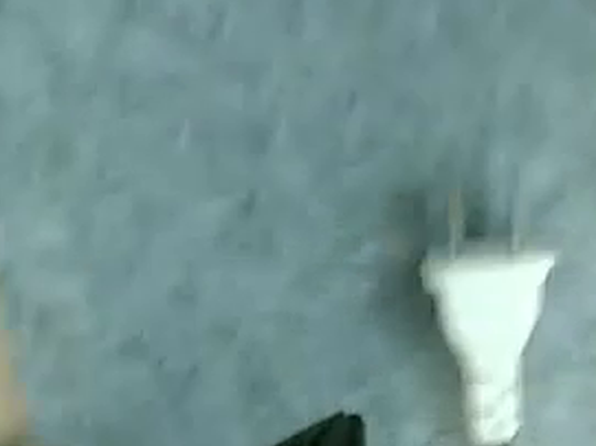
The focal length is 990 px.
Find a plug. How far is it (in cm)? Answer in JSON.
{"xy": [489, 291], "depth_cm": 18.8}
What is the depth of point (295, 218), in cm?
19.2
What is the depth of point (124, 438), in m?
0.197
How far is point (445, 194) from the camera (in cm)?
19.4
